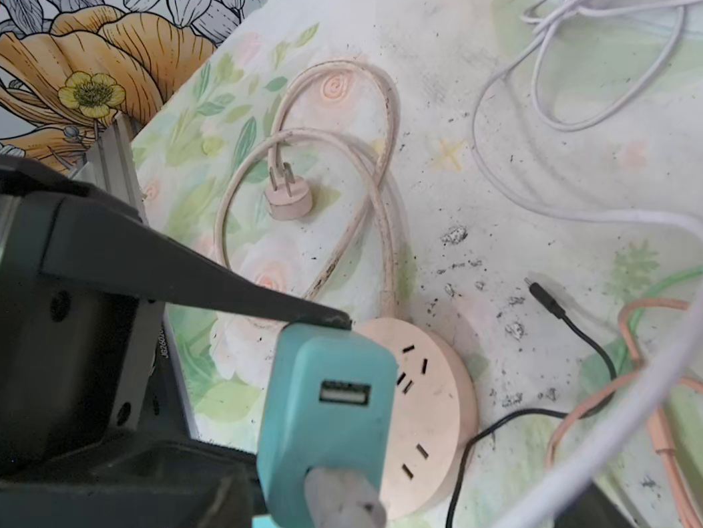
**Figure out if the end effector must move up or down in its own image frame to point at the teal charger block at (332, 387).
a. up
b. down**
a. up

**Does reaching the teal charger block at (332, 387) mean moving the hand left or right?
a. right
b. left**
b. left

